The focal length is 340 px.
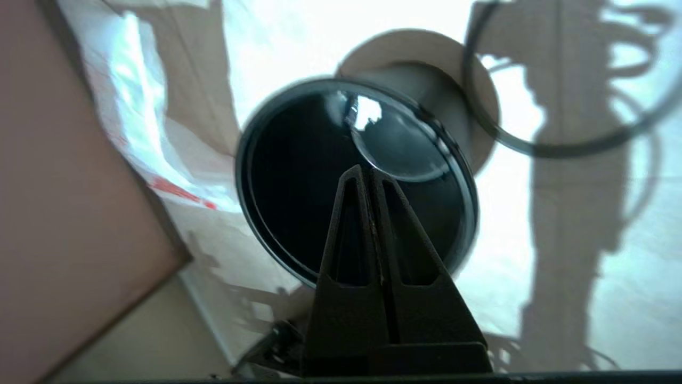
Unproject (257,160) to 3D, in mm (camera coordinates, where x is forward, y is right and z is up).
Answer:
(392, -93, 34)

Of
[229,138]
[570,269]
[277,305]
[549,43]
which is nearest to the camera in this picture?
[549,43]

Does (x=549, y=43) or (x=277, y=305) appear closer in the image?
(x=549, y=43)

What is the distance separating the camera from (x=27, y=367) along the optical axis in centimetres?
68.9

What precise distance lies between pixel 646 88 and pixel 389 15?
343mm

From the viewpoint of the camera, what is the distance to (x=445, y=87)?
1.647ft

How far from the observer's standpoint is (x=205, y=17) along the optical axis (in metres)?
0.61

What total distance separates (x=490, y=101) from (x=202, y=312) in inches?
41.34

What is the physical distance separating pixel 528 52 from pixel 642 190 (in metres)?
0.25

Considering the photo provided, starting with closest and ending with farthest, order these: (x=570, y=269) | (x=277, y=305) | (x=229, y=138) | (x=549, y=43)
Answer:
(x=549, y=43)
(x=570, y=269)
(x=229, y=138)
(x=277, y=305)

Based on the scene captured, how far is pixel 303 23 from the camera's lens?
0.56m

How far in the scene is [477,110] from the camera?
1.669 ft

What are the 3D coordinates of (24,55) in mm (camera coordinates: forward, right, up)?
(708, -640, 275)

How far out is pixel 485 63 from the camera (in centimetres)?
47.7

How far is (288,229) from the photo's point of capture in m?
0.45

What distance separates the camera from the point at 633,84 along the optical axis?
42.1cm

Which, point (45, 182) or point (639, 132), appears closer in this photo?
point (639, 132)

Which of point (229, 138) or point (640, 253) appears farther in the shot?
point (229, 138)

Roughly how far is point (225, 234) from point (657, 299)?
0.88 metres

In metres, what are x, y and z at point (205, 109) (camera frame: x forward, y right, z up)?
(0.718, -0.276, 0.170)

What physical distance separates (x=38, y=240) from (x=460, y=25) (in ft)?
2.91

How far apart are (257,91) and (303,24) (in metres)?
0.15

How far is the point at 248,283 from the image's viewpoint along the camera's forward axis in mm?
965
